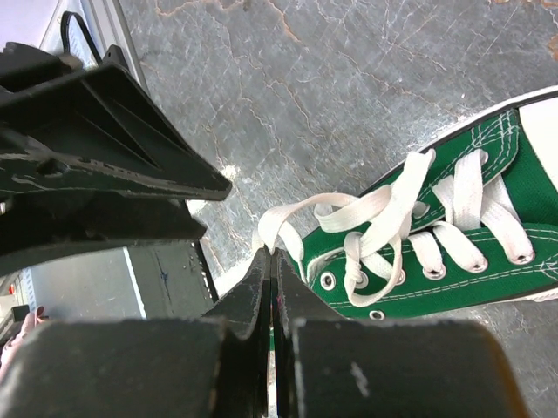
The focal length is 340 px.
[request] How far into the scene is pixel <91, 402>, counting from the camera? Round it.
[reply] About 3 centimetres
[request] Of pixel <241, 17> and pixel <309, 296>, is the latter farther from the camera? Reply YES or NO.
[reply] NO
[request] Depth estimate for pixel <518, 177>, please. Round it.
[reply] About 14 centimetres
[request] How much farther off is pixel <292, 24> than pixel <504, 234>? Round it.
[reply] About 13 centimetres
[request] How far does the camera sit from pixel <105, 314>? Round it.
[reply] About 45 centimetres
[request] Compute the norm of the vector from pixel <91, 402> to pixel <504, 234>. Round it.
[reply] About 15 centimetres
